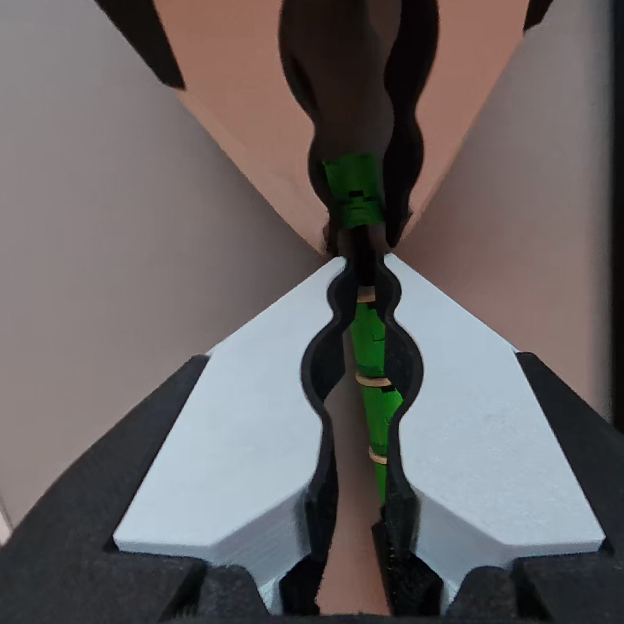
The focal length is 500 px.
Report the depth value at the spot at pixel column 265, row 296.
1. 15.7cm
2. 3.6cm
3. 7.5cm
1
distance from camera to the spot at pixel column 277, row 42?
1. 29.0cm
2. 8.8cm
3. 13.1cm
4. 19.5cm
2
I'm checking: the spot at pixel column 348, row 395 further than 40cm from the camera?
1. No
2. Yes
1
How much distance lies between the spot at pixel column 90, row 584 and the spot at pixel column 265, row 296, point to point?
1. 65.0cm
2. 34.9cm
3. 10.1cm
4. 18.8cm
3
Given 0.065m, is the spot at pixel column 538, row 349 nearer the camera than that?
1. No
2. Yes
1
